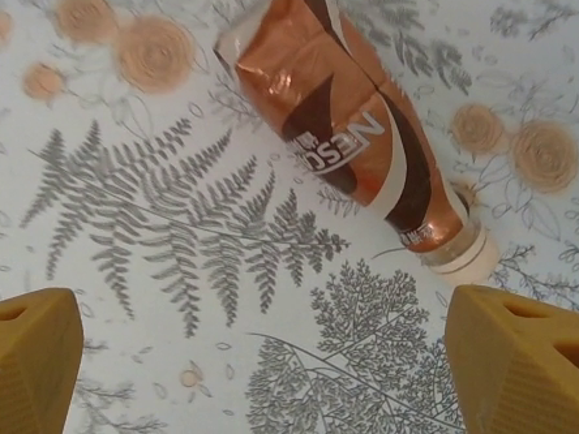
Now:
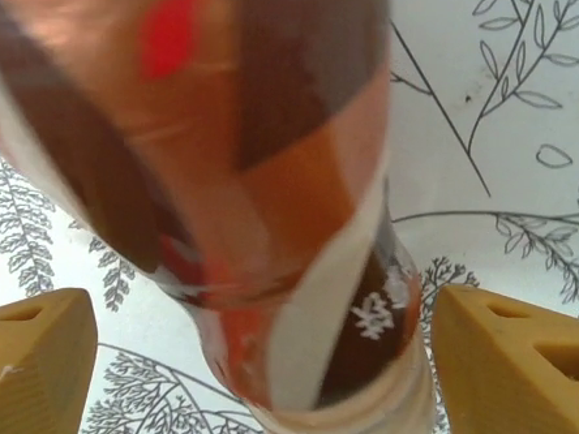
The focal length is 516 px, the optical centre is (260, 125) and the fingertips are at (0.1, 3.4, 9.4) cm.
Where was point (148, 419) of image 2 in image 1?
[279, 379]
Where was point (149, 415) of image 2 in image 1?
[279, 376]
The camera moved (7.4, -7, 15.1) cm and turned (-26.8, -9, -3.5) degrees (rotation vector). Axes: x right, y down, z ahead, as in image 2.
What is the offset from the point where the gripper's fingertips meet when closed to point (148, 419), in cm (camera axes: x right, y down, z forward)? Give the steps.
Same point in image 1: (279, 379)
Lens distortion: small
Corrected for the turn = (279, 379) rotated by (26.8, 9, 3.5) degrees = (349, 124)
Parallax in y = 124 − 419 = -295 px
Pixels from centre = 124 − 125 = -1 px
Depth = (focal length × move down − pixels from centre × move ahead) / parallax = (516 × (-7) − (-1) × 15.1) / (-295) = (-3612 − (-15.1)) / (-295) = -3596.9 / (-295) = 12.2 cm
Right of the camera = (x − centre x) × depth / focal length = (148 − 260) × 12.2 / 516 = -2.6 cm
Down from the camera = (y − centre y) × depth / focal length = (419 − 125) × 12.2 / 516 = 7.0 cm
From the fingertips = (right, down, depth) − fingertips = (-2.6, 7.0, 12.2) − (0.1, 3.4, 9.4) = (-2.7, 3.6, 2.8) cm
Between the fingers? no
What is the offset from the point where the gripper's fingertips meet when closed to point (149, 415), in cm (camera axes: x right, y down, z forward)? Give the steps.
Same point in image 1: (279, 376)
Lens distortion: small
Corrected for the turn = (279, 376) rotated by (26.8, 9, 3.5) degrees = (349, 122)
Parallax in y = 122 − 415 = -293 px
Pixels from centre = 122 − 125 = -3 px
Depth = (focal length × move down − pixels from centre × move ahead) / parallax = (516 × (-7) − (-3) × 15.1) / (-293) = (-3612 − (-45.3)) / (-293) = -3566.7 / (-293) = 12.2 cm
Right of the camera = (x − centre x) × depth / focal length = (149 − 260) × 12.2 / 516 = -2.6 cm
Down from the camera = (y − centre y) × depth / focal length = (415 − 125) × 12.2 / 516 = 6.9 cm
From the fingertips = (right, down, depth) − fingertips = (-2.6, 6.9, 12.2) − (0.1, 3.4, 9.4) = (-2.7, 3.5, 2.8) cm
Between the fingers? no
